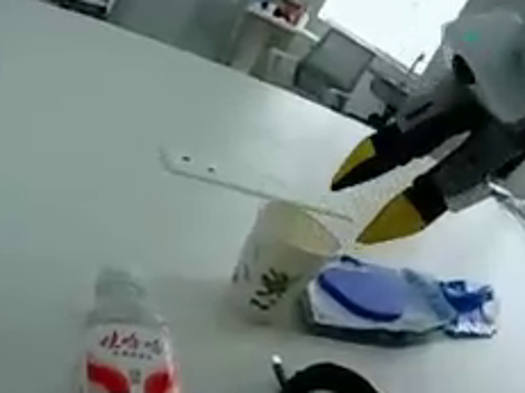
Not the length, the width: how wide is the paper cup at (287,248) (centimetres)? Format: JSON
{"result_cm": 5.6}

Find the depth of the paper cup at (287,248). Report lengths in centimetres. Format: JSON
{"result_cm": 34.9}

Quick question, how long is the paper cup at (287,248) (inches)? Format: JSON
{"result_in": 3.9}

